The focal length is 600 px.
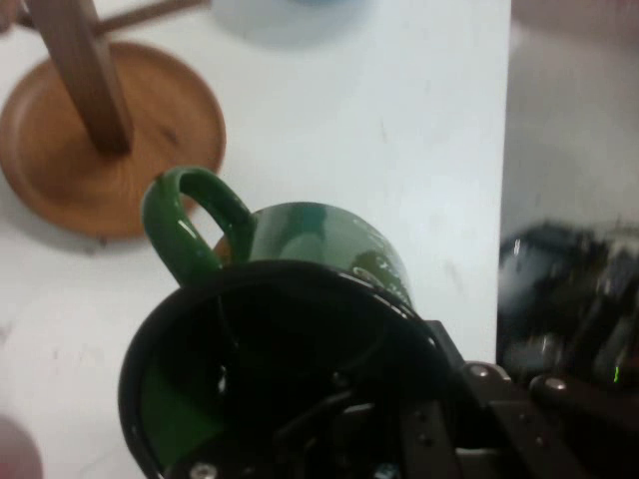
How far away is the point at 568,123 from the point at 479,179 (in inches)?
32.67

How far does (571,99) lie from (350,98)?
0.89 m

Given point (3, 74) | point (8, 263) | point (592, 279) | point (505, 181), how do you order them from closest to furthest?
point (8, 263) → point (3, 74) → point (592, 279) → point (505, 181)

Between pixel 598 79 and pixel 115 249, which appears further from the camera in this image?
pixel 598 79

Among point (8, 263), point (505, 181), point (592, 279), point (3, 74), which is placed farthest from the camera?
point (505, 181)

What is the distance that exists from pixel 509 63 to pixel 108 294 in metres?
1.04

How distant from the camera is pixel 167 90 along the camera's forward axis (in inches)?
17.26

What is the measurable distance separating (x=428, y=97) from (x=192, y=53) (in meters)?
0.19

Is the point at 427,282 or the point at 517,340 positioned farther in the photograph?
the point at 517,340

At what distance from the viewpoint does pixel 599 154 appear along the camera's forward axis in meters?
1.17

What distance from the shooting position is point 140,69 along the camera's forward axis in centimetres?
44.1

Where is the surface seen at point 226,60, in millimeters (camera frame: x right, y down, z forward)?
(-72, -137, 466)

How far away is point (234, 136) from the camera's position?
0.45 metres

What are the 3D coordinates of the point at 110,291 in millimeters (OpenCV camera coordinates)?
(-139, 35, 402)

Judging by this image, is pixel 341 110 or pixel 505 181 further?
pixel 505 181

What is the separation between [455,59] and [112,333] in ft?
1.10

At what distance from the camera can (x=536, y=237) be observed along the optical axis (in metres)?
0.91

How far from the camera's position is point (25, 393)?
14.86 inches

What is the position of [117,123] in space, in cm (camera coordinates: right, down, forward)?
(-12.9, -7.4, 38.7)

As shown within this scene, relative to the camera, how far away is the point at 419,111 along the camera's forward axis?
472mm

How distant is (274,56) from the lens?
0.47 metres

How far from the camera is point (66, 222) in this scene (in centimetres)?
40.1

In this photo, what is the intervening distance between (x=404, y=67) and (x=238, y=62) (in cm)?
13.1
